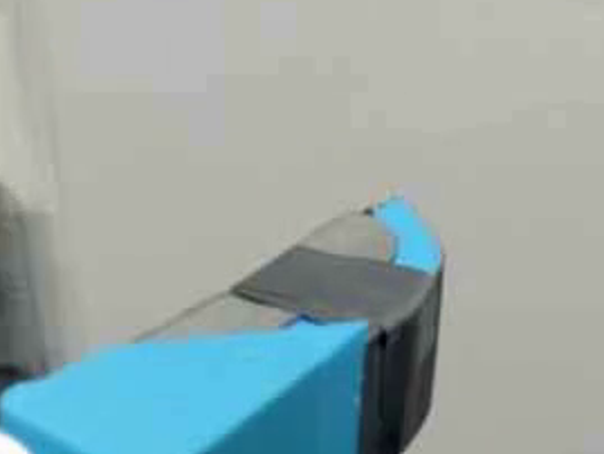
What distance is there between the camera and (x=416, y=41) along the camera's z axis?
23.0 cm

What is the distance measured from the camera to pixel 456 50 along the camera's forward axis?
0.233 meters

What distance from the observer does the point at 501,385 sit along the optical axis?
10.17 inches

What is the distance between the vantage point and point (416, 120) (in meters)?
0.236
